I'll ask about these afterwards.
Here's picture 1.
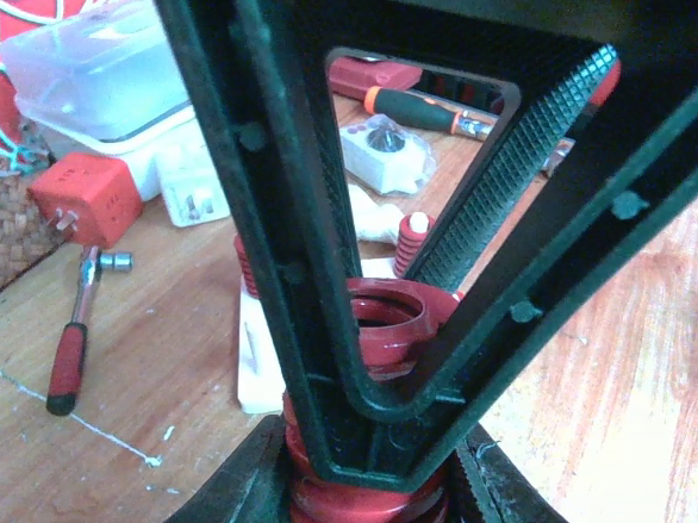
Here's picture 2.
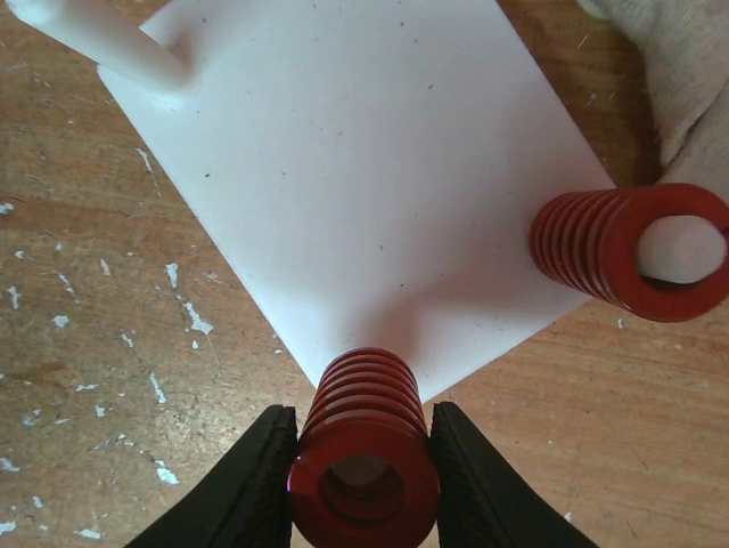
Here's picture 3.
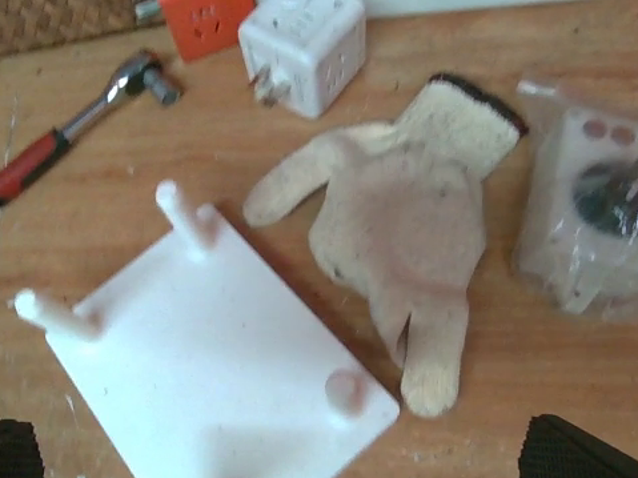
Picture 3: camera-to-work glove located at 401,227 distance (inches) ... 10.9
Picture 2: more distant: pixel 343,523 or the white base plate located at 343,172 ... white base plate located at 343,172
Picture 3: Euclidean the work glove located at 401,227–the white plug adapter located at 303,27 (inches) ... 5.0
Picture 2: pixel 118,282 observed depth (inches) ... 6.8
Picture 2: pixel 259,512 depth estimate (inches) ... 2.7
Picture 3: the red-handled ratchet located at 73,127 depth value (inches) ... 13.2
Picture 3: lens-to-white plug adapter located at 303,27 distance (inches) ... 11.8
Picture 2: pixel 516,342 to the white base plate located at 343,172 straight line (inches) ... 3.2
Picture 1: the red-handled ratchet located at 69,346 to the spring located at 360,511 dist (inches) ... 13.0
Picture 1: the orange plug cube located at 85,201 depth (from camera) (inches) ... 15.4
